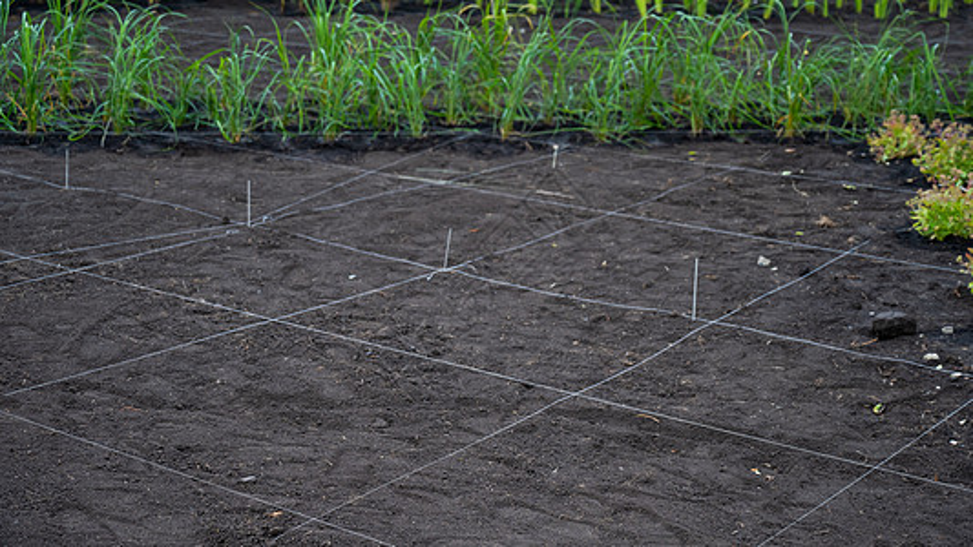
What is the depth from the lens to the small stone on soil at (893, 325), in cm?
319.9
